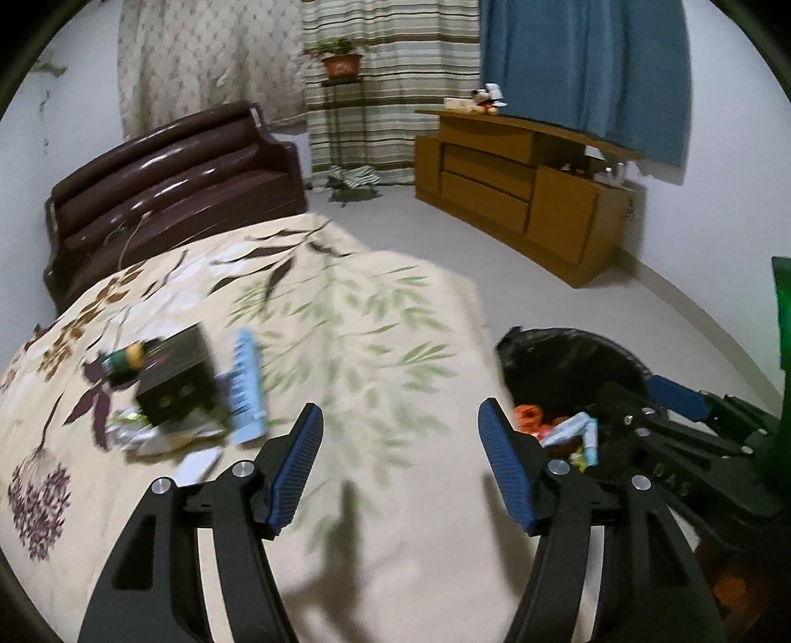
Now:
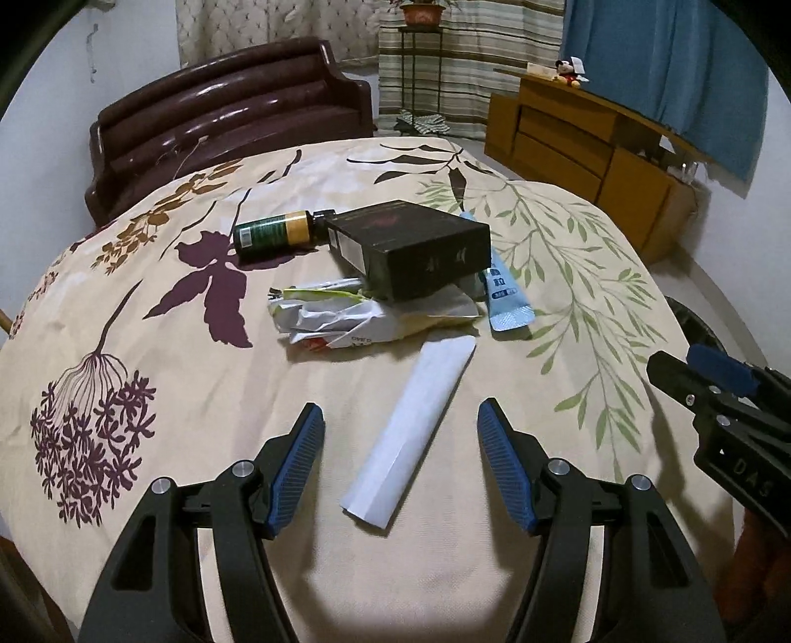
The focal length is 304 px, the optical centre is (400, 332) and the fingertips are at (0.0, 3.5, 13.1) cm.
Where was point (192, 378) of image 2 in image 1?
[84, 471]
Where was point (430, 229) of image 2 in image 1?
[168, 371]
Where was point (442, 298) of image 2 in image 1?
[191, 420]
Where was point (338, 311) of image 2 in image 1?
[136, 432]
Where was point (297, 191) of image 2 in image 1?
[154, 311]
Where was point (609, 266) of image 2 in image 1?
[398, 346]
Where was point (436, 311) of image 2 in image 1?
[187, 431]
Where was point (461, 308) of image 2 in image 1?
[206, 427]
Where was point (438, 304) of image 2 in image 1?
[188, 426]
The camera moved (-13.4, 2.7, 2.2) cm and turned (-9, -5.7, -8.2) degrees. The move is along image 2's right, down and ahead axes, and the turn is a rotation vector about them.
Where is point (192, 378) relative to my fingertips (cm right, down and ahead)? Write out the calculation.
In image 1: (84, 471)
Lens distortion: too large to triangulate
Depth by eye ≈ 12.8 cm
Right of the camera ≈ -10.7 cm
Down from the camera ≈ 2.4 cm
Offset = (right, down, depth) - fingertips = (-10.7, 2.4, 12.8) - (0.0, 3.5, 13.1) = (-10.7, -1.1, -0.3) cm
Between the fingers? no
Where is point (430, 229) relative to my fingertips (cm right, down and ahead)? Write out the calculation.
In image 1: (168, 371)
Lens distortion: too large to triangulate
Depth by eye ≈ 13.0 cm
Right of the camera ≈ 1.3 cm
Down from the camera ≈ -4.6 cm
Offset = (right, down, depth) - fingertips = (1.3, -4.6, 13.0) - (0.0, 3.5, 13.1) = (1.3, -8.1, -0.1) cm
Between the fingers? no
